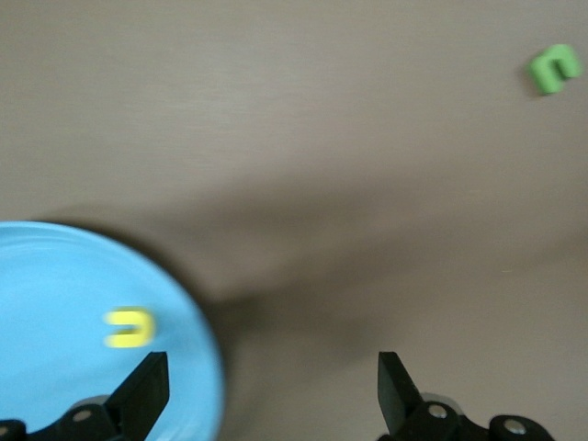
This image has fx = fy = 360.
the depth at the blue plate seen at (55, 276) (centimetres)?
Around 20.3 centimeters.

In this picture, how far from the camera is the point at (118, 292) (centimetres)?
Maybe 20.7 centimeters.

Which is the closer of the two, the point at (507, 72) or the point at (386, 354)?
The nearer one is the point at (386, 354).

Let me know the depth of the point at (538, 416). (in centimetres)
26.8 centimeters or so.

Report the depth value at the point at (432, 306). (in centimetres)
It's 24.1 centimeters away.

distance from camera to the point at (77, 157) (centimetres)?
It's 19.9 centimeters away.

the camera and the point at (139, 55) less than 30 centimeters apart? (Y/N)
Y

